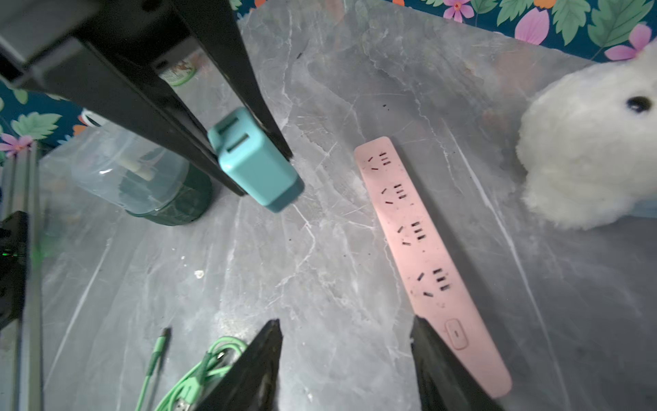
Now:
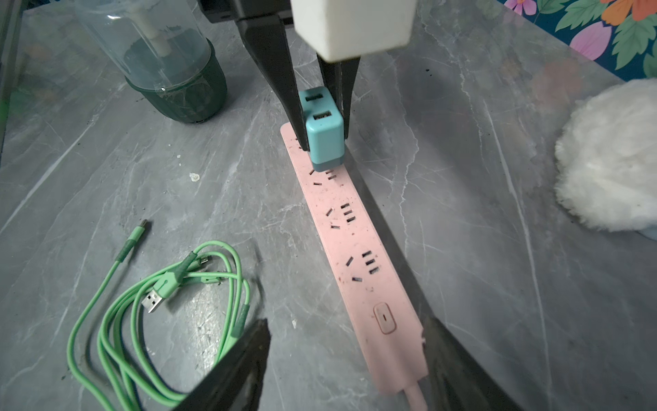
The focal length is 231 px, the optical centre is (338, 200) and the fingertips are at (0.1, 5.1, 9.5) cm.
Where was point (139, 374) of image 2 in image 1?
out of view
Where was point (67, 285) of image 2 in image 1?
[111, 408]
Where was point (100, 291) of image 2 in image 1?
[139, 407]
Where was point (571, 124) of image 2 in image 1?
[522, 130]
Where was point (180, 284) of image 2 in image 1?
[203, 384]
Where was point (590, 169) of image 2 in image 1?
[547, 174]
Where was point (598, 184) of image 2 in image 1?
[560, 186]
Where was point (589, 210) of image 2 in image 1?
[558, 214]
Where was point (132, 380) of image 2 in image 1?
out of view
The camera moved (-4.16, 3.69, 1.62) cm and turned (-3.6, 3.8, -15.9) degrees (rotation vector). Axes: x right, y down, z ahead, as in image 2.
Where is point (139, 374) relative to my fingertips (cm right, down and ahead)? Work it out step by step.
Same point in image 1: out of view, so can't triangulate
Depth by eye ≈ 17.4 cm
Right of the camera ≈ -15.1 cm
Down from the camera ≈ 12.3 cm
From the fingertips = (right, down, depth) - fingertips = (-15.1, 12.3, 17.4) - (0.1, 5.1, 9.5) = (-15.2, 7.2, 7.9) cm
Between the fingers? no
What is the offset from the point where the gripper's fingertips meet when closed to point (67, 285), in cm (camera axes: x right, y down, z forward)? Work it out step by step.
Same point in image 1: (111, 408)
Lens distortion: small, but non-square pixels can throw off triangulation
Depth by eye ≈ 20.3 cm
Right of the camera ≈ -24.0 cm
Down from the camera ≈ 7.1 cm
From the fingertips = (right, down, depth) - fingertips = (-24.0, 7.1, 20.3) - (0.1, 5.1, 9.5) = (-24.1, 2.0, 10.8) cm
Between the fingers? no
